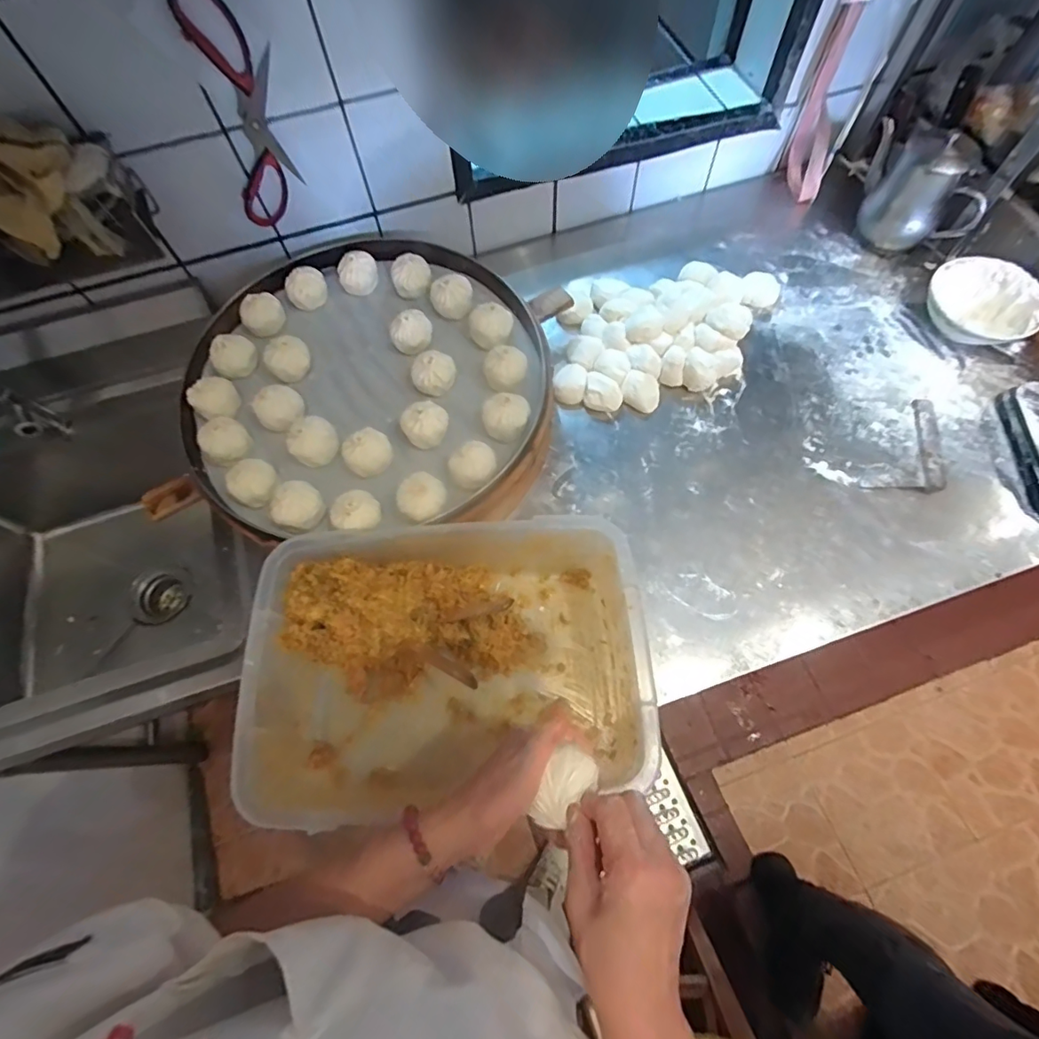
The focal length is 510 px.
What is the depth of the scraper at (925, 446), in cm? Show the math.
Edges: (916, 399), (916, 492)
True span: about 13.1 cm
Span in pixels = 492 - 399 = 93 px
Distance = focal length * true span / span in pixels = 510 * 13.1 / 93 = 71.8 cm
